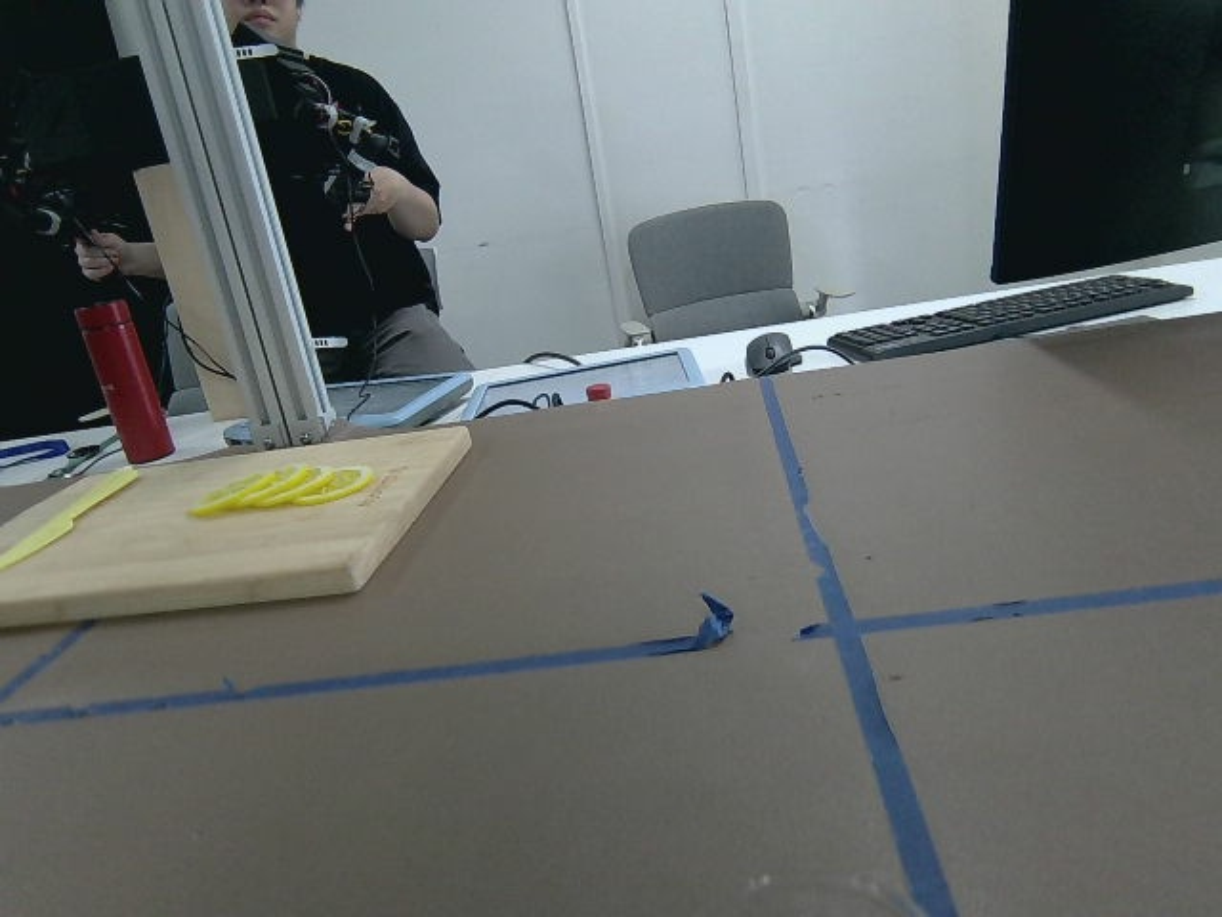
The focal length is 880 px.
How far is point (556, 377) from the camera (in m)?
1.180
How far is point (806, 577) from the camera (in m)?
0.403
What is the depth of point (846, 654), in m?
0.341
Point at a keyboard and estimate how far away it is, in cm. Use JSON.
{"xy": [1007, 316], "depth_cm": 112.9}
